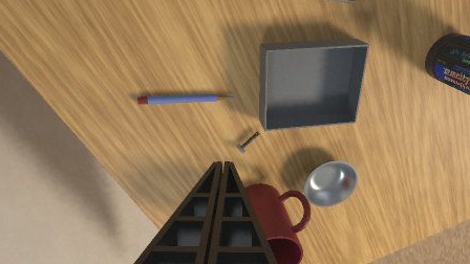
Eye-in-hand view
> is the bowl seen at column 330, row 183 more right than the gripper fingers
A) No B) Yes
B
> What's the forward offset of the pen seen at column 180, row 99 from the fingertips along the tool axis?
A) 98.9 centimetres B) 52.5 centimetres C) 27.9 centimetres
C
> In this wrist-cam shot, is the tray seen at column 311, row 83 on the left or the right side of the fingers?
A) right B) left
A
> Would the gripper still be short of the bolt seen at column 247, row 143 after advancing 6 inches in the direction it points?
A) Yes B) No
A
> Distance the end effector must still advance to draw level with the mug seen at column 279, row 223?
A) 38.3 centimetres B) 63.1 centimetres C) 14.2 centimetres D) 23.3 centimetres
D
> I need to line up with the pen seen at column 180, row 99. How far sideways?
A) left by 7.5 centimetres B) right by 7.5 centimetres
A
